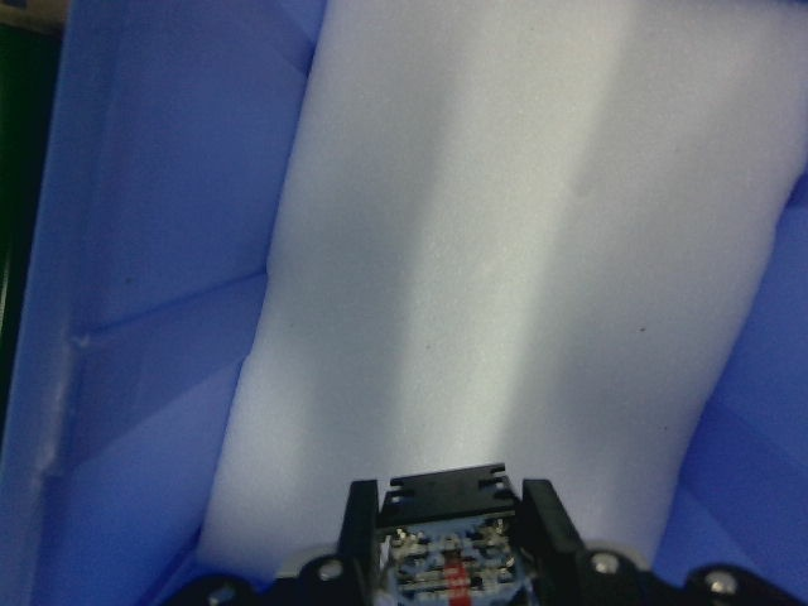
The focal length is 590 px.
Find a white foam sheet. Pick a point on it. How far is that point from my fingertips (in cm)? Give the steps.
Where the fingertips would meet: pixel (449, 514), depth ≈ 16.0 cm
White foam sheet: pixel (537, 190), depth ≈ 21.4 cm
Ahead = object depth - fingertip depth = 21.4 - 16.0 = 5.4 cm
Right of the fingertips ≈ 3.6 cm
Down from the fingertips ≈ -9.9 cm
Total distance = sqrt(ahead^2 + right^2 + down^2) = sqrt(5.4^2 + 3.6^2 + (-9.9)^2) = 11.8 cm
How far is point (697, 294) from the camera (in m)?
0.21
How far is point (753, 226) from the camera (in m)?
0.21
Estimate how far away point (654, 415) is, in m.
0.22
